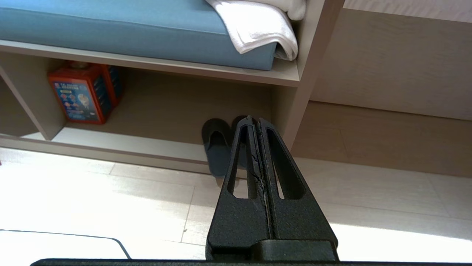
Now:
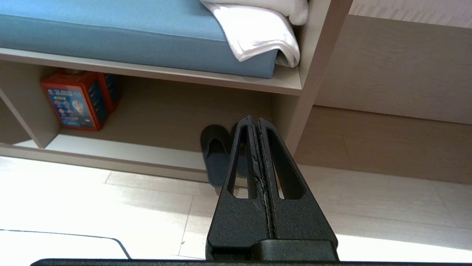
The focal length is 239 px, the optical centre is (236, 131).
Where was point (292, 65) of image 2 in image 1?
[290, 58]
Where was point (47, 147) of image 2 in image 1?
[53, 140]
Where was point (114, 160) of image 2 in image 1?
[118, 151]
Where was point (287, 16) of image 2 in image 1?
[285, 11]
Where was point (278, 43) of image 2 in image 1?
[276, 36]
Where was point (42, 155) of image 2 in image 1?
[49, 147]
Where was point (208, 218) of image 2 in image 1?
[210, 208]
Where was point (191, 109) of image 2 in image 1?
[193, 104]
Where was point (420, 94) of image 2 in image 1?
[416, 89]
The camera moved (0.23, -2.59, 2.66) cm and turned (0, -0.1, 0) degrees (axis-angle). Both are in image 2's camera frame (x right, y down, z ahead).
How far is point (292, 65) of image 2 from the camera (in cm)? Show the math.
Same point in image 1: (290, 58)
Lens distortion: small
Without the rotation = (290, 58) rotated by (0, 0.1, 0) degrees = (290, 58)
Disparity in y = 58 - 65 = -7 px, too small to triangulate
Estimated depth ≈ 58.2 cm
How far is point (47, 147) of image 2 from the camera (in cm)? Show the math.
Same point in image 1: (53, 140)
Lens distortion: small
Without the rotation = (53, 140) rotated by (0, 0.1, 0) degrees = (54, 140)
Disparity in x = 54 - 47 = 7 px, too small to triangulate
Estimated depth ≈ 80.6 cm
